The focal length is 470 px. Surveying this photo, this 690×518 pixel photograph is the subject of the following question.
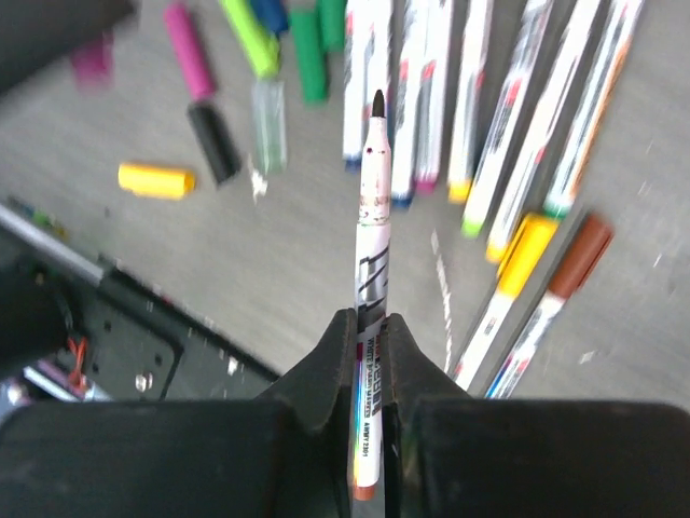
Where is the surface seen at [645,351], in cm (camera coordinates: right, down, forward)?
(14.4, 4.4, 21.2)

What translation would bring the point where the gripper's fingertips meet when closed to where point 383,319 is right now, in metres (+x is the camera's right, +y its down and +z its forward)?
(0.003, -0.003, -0.019)

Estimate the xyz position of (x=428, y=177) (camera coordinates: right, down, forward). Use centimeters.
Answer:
(3.8, -3.7, 21.0)

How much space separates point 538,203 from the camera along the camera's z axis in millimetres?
207

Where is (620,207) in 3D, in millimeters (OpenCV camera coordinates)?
(121, -23, 196)

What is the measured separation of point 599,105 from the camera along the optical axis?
0.582ft

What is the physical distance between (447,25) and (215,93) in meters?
0.120

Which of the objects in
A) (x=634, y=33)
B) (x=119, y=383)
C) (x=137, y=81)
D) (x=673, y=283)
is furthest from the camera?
(x=119, y=383)

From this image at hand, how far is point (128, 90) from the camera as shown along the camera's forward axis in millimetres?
257

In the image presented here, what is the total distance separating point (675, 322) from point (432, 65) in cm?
16.0

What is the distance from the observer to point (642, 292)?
0.204 m

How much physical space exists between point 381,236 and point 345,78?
11.7 centimetres

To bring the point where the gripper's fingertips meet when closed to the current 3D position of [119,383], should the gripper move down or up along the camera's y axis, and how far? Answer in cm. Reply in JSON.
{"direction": "down", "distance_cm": 6.4}

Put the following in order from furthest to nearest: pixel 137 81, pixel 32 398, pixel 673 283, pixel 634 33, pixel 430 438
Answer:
pixel 32 398 → pixel 137 81 → pixel 673 283 → pixel 634 33 → pixel 430 438

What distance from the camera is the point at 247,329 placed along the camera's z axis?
285mm

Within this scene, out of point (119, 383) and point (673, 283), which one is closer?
point (673, 283)

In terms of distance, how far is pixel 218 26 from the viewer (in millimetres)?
229

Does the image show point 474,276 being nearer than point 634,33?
No

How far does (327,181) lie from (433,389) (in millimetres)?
169

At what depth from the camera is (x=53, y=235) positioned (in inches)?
12.28

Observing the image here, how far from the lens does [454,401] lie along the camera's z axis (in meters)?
0.034

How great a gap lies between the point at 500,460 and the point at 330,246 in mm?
219

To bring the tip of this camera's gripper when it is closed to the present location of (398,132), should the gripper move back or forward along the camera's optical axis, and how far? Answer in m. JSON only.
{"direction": "forward", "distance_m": 0.060}

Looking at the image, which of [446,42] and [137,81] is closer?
[446,42]

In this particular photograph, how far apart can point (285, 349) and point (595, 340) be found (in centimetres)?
17.0

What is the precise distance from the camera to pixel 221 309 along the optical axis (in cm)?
28.7

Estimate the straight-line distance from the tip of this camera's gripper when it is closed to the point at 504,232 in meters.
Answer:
0.092
